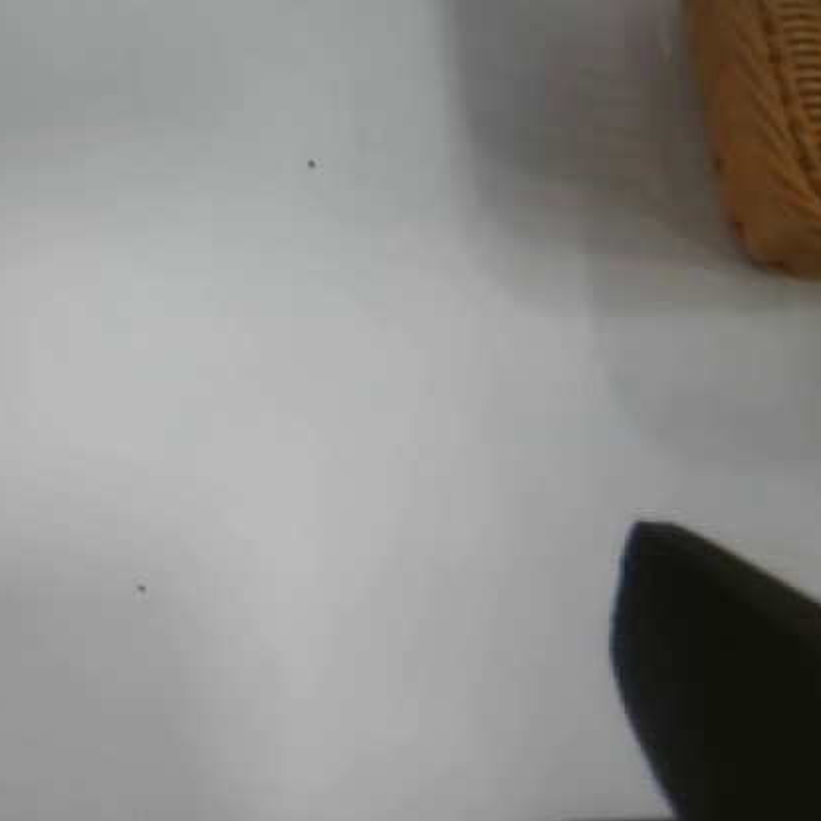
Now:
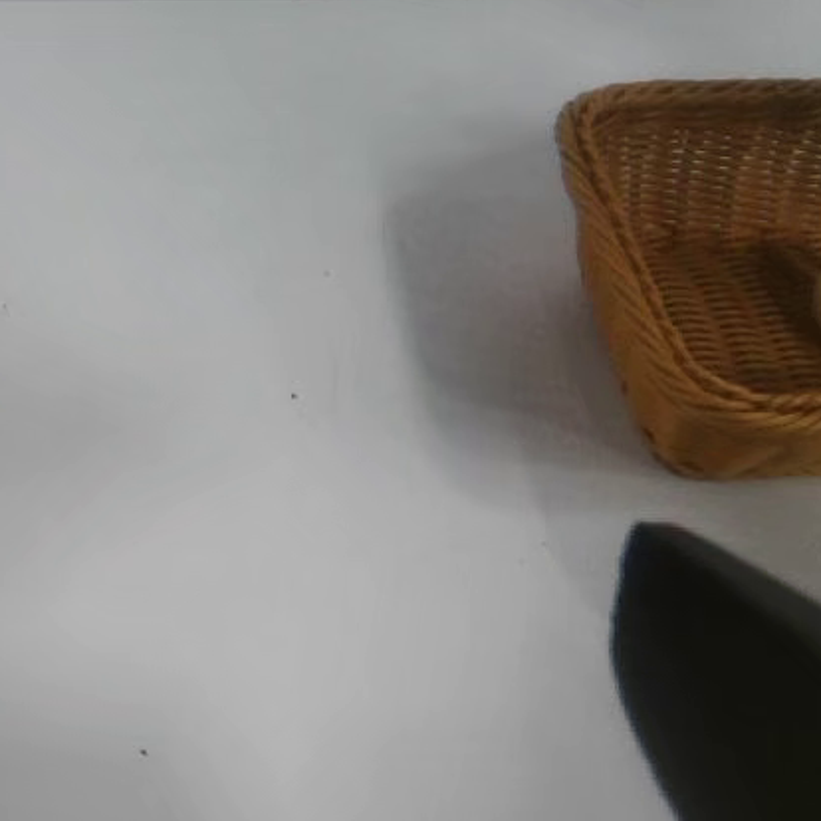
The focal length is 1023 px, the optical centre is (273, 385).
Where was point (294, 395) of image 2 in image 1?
[314, 157]
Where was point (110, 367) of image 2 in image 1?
[90, 114]
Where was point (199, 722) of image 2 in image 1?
[200, 557]
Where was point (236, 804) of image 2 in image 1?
[240, 647]
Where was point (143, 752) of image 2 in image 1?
[140, 588]
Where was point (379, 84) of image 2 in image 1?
out of view
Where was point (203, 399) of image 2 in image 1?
[204, 160]
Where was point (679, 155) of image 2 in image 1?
out of view
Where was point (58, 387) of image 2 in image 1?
[29, 140]
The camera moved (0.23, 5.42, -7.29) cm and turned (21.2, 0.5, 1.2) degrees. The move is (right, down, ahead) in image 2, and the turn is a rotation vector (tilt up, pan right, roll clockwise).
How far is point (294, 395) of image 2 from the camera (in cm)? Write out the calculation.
Match in image 1: (314, 157)
Lens distortion: small
Without the rotation = (314, 157) rotated by (-21.2, -0.5, -1.2) degrees = (304, 540)
Disparity in y = 540 − 395 = 145 px
Pixels from centre = 540 − 385 = 155 px
Depth = (focal length × move down − pixels from centre × move ahead) / disparity = (1023 × 5.42 − 155 × (-7.29)) / 145 = (5544.66 − (-1129.95)) / 145 = 6674.61 / 145 = 46.0 cm
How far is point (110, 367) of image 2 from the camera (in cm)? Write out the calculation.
Match in image 1: (90, 114)
Lens distortion: small
Without the rotation = (90, 114) rotated by (-21.2, -0.5, -1.2) degrees = (84, 503)
Disparity in y = 503 − 367 = 136 px
Pixels from centre = 503 − 385 = 118 px
Depth = (focal length × move down − pixels from centre × move ahead) / disparity = (1023 × 5.42 − 118 × (-7.29)) / 136 = (5544.66 − (-860.22)) / 136 = 6404.88 / 136 = 47.1 cm
